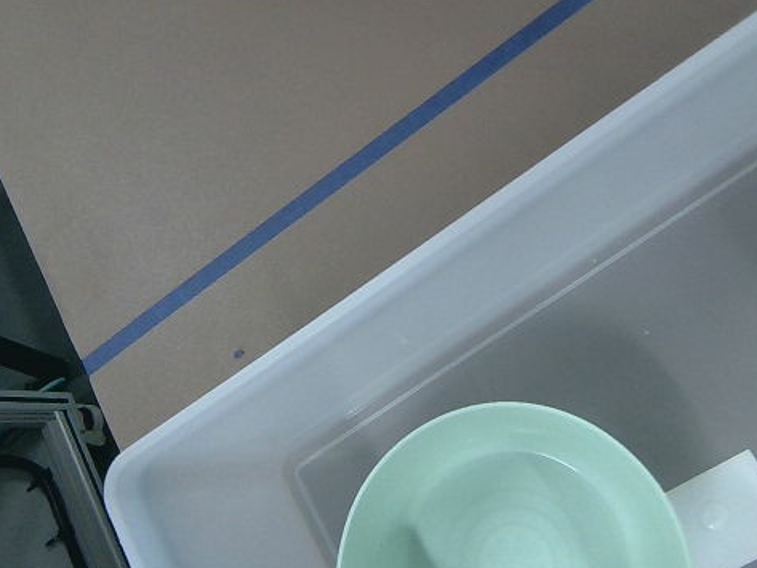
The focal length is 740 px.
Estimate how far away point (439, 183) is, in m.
0.34
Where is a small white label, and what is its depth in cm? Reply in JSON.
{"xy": [735, 519], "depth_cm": 27.7}
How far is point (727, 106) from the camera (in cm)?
24.9
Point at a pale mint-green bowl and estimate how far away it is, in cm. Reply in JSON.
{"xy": [508, 532], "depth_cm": 28.5}
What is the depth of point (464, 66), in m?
0.35
